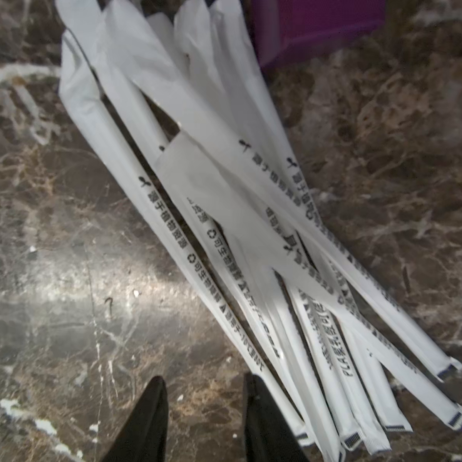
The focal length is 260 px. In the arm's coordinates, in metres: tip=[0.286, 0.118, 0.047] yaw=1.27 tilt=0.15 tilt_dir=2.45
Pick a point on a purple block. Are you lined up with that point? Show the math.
Purple block: pixel (302, 29)
Going straight down, the gripper lands at: (199, 315)
Offset right in the image ~ 0.027 m
Offset up in the image ~ 0.106 m
Image right, in the arm's axes = (cos(yaw), sin(yaw)) = (cos(1.27), sin(1.27)) = (0.296, 0.955)
Image up, in the arm's axes = (-sin(yaw), cos(yaw)) = (-0.955, 0.296)
Move = offset right * image right + offset up * image up = 0.027 * (0.296, 0.955) + 0.106 * (-0.955, 0.296) = (-0.093, 0.057) m
Target = tip + move = (0.286, 0.118) + (-0.093, 0.057) = (0.193, 0.175) m
Length of the move = sqrt((-0.093)**2 + 0.057**2) = 0.109 m
Lined up (within 0.02 m)? 0.109 >= 0.02, so no
